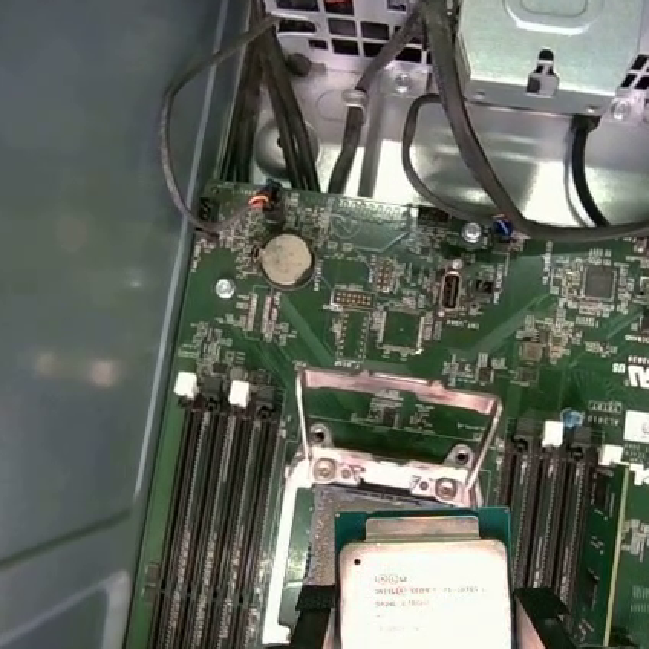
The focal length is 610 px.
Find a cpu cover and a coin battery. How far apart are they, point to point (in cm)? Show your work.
Cpu cover: pixel (395, 378), depth ≈ 23.3 cm
Coin battery: pixel (288, 259), depth ≈ 23.7 cm
Difference in the image plane ≈ 6.3 cm
Depth difference = 23.7 − 23.3 = 0.4 cm
Straight-line distance = √(difference in the image plane² + depth difference²) = √(6.3² + 0.4²) = 6.3 cm
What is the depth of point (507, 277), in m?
0.24
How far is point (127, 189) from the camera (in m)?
0.19
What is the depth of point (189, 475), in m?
0.23
